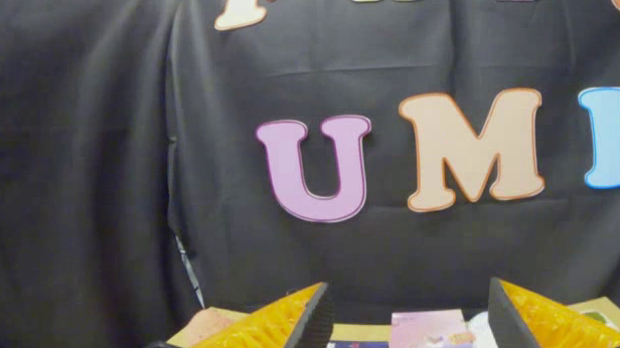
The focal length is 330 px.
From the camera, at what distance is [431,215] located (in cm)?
76.2

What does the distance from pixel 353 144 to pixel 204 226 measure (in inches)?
21.34

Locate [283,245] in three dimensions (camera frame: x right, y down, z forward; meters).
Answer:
(-0.083, 0.226, 0.906)

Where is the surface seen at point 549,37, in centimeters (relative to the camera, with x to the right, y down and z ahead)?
(57.8, -41.0, 60.8)

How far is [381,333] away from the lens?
70.5 cm

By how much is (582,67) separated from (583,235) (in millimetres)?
523

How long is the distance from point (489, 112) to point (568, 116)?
21.3cm

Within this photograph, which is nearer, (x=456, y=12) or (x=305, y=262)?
(x=456, y=12)

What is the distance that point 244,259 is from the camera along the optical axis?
3.126 feet

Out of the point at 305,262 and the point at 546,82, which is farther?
the point at 305,262

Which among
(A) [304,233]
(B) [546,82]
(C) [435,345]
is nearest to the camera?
(C) [435,345]

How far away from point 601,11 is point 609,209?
65.8 centimetres

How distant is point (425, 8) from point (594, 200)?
0.741 m

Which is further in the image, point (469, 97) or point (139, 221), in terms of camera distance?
point (139, 221)

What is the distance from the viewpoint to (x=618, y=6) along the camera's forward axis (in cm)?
50.2

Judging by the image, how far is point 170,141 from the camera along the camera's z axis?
1.008m

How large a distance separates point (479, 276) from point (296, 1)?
100.6cm

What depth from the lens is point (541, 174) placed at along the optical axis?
65.6cm

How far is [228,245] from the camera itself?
963mm

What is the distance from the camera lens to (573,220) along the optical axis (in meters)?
0.635

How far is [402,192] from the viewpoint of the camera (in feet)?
2.563

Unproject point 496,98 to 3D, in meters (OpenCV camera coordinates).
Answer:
(0.437, -0.213, 0.678)

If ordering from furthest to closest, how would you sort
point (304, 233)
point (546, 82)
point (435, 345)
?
point (304, 233)
point (546, 82)
point (435, 345)
